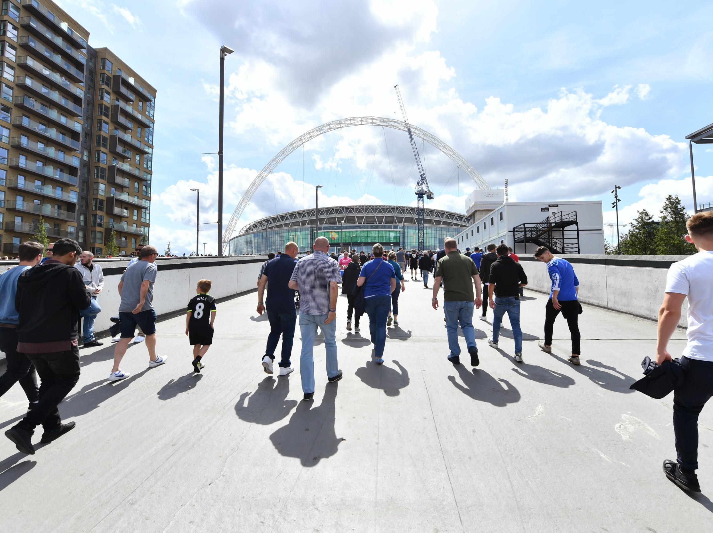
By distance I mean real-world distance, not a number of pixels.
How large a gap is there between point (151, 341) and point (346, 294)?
3721mm

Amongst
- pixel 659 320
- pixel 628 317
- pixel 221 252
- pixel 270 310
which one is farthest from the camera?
pixel 221 252

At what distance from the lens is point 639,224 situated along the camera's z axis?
1217 inches

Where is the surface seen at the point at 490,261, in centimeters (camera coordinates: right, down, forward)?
(356, -13, 899)

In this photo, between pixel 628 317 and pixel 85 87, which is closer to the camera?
pixel 628 317

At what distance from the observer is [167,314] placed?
912cm

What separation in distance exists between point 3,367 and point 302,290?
16.6 feet

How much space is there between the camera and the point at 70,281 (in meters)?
3.05

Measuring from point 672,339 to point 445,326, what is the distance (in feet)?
13.9

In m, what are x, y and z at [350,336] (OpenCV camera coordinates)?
(-0.12, 1.49, 7.16)

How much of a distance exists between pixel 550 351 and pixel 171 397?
5691mm

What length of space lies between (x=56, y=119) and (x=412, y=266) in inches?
1906

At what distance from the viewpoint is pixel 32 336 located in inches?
114

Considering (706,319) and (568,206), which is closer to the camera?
(706,319)

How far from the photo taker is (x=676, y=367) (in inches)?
92.8

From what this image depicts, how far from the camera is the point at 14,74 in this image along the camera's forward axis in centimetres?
3781

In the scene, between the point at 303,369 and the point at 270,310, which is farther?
the point at 270,310

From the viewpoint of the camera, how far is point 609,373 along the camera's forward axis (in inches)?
184

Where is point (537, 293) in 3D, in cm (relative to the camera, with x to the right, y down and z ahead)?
(750, 111, 1402)

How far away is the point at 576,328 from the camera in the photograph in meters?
5.19

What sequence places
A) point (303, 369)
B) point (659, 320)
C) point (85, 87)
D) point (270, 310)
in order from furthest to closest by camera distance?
point (85, 87) > point (270, 310) > point (303, 369) > point (659, 320)

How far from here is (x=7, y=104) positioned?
3684 cm

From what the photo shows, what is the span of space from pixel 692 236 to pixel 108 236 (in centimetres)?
5942
